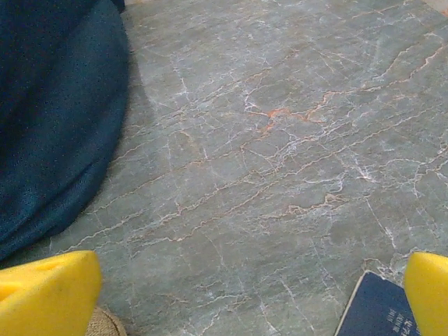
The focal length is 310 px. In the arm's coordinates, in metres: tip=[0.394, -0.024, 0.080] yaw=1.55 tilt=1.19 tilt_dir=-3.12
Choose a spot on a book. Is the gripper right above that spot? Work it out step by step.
Book: at (378, 314)
Spot straight below the gripper: (268, 320)
Offset right in the image ≈ 0.049 m
Offset up in the image ≈ 0.000 m
Image right, in the arm's axes = (cos(yaw), sin(yaw)) = (cos(1.55), sin(1.55)) = (0.021, 1.000)
Image up, in the arm's axes = (-sin(yaw), cos(yaw)) = (-1.000, 0.021)
Move = offset right × image right + offset up × image up = 0.049 × (0.021, 1.000) + 0.000 × (-1.000, 0.021) = (0.001, 0.049) m
Goal = tip + move = (0.394, -0.024) + (0.001, 0.049) = (0.395, 0.025) m
Distance to move = √(0.001² + 0.049²) = 0.049 m
Lined up (within 0.02 m)? 0.049 ≥ 0.02, so no
